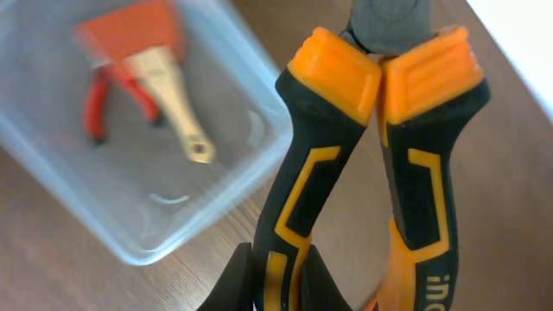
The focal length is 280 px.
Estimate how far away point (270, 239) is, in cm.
6.9
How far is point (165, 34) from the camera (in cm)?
29.9
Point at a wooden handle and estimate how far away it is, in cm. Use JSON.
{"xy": [152, 64], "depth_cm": 29.1}
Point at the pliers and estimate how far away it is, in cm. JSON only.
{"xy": [425, 81], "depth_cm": 6.0}
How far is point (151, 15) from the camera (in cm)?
30.0
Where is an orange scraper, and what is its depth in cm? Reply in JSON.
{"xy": [133, 37], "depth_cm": 29.5}
